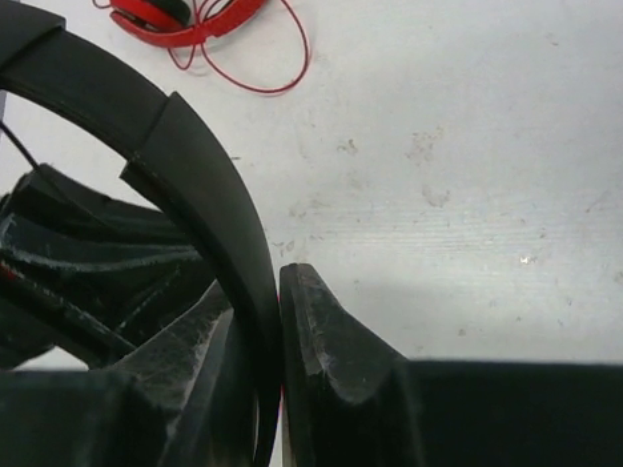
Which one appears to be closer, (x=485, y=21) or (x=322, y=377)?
(x=322, y=377)

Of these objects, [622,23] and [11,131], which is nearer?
[622,23]

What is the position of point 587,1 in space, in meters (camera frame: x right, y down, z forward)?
(0.216, -0.182, 0.451)

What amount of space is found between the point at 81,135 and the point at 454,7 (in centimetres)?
45.2

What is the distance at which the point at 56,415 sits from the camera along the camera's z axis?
0.031 m

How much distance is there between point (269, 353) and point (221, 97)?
52.9 cm

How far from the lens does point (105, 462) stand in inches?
1.34

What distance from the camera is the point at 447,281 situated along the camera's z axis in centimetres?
47.4

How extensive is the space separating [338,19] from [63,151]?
381mm

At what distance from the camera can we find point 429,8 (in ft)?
1.669

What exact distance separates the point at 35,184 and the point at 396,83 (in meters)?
0.331

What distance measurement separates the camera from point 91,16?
70.7cm

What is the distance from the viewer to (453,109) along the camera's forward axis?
1.603 ft

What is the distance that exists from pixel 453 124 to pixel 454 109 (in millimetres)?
13

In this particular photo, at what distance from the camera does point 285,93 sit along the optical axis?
565 mm

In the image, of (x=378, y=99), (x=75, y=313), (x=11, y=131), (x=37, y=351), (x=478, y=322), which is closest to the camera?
(x=75, y=313)

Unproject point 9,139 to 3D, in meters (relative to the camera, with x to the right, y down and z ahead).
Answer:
(-0.403, -0.126, 0.742)

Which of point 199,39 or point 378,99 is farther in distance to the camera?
point 199,39

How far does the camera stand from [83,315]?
28.6 centimetres

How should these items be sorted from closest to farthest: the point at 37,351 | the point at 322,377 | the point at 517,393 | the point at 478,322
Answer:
the point at 517,393, the point at 322,377, the point at 37,351, the point at 478,322

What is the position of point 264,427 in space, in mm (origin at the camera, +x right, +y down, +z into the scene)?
(-9, 37, 112)

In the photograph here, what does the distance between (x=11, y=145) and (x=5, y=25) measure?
761 mm

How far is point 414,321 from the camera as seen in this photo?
482mm
